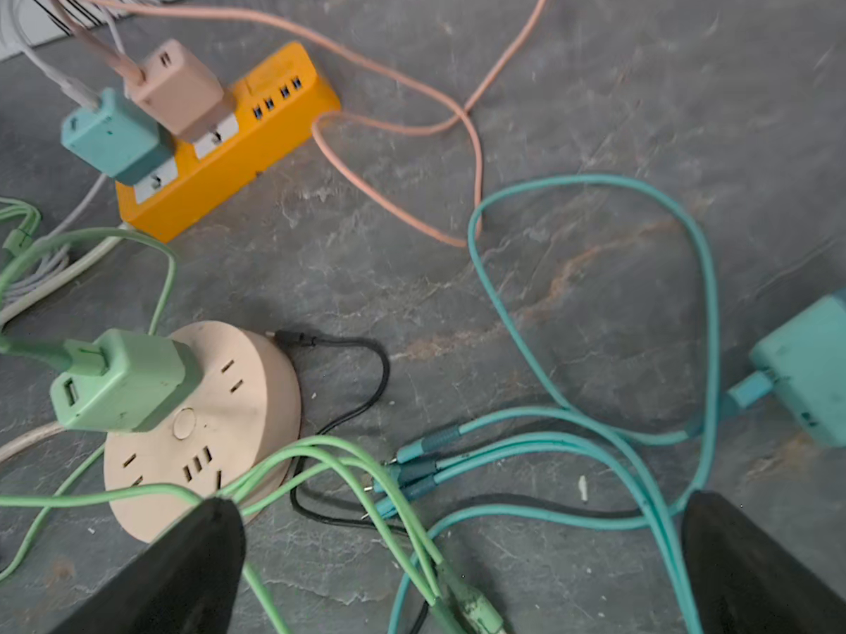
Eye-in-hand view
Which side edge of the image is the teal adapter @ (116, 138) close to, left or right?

left

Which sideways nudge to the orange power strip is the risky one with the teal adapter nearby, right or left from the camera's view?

left

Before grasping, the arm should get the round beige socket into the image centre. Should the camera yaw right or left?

left

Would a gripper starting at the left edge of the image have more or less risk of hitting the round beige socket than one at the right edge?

more

